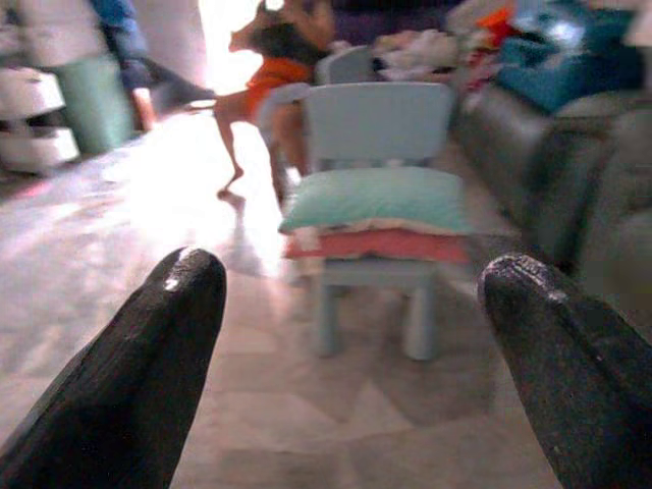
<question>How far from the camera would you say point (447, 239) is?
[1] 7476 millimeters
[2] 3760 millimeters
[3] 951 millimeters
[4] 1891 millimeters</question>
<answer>[3]</answer>
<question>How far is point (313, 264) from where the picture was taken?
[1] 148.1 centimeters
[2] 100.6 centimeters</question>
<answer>[2]</answer>
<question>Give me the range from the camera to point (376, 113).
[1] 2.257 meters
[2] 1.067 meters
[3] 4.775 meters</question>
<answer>[2]</answer>
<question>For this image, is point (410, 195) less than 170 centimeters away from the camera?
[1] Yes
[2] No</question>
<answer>[1]</answer>
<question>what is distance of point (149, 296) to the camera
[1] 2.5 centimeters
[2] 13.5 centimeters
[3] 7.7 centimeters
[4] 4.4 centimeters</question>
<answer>[3]</answer>
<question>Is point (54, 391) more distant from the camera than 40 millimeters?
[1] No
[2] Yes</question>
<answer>[2]</answer>
